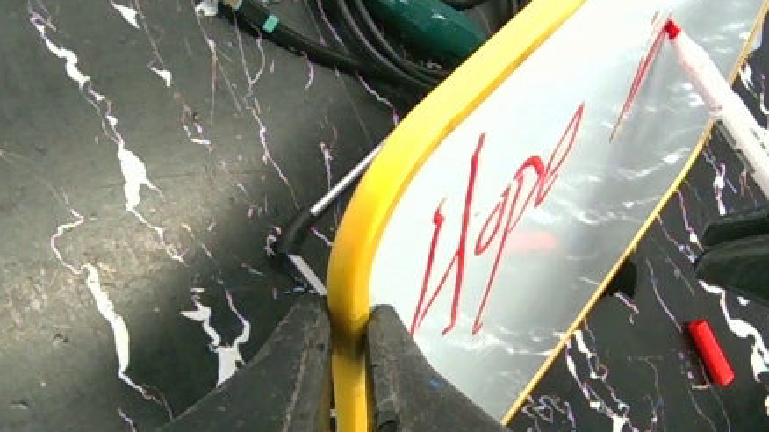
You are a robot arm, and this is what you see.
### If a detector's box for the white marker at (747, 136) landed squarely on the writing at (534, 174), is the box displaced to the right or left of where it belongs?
left

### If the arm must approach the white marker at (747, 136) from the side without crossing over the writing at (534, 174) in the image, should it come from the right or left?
right

